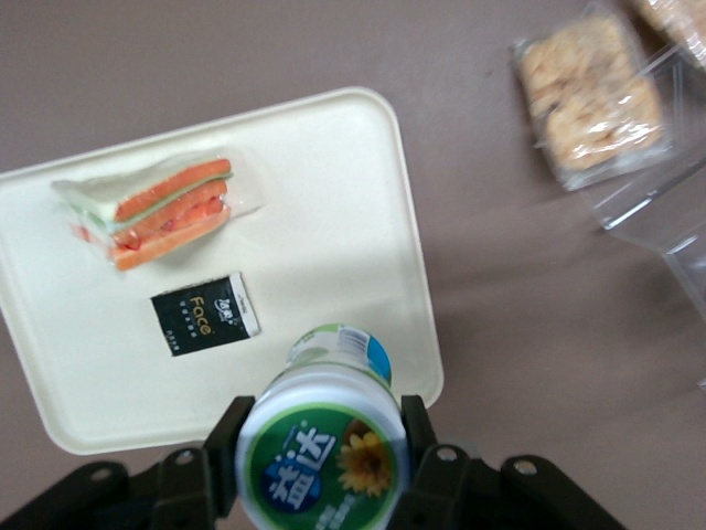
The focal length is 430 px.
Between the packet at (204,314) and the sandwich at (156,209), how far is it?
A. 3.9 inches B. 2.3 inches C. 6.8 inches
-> A. 3.9 inches
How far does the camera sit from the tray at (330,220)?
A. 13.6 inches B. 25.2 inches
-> A. 13.6 inches
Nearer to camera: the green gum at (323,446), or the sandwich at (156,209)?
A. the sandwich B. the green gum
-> B. the green gum
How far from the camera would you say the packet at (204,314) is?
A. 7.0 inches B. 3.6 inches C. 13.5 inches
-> C. 13.5 inches
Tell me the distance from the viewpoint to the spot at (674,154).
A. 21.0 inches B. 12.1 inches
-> B. 12.1 inches
